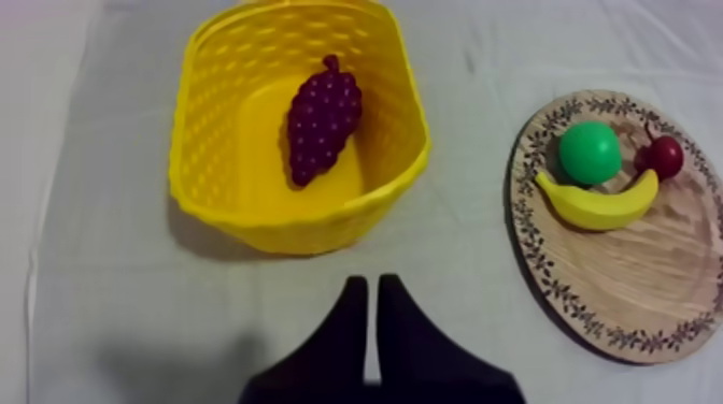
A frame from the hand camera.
Question: How far into the scene is the point at (x=705, y=315), counting from the camera?
Answer: Roughly 0.32 m

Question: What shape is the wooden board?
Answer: Round

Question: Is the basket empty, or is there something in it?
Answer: The basket has a toy bunch of grapes in it.

Question: depth from camera for the point at (x=495, y=332)
Answer: Roughly 0.34 m

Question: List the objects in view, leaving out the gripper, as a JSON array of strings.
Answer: ["yellow basket", "purple toy grapes", "wooden board with a leafy border", "green ball-shaped toy fruit", "yellow toy banana", "dark red toy fruit with a stem", "white cloth"]

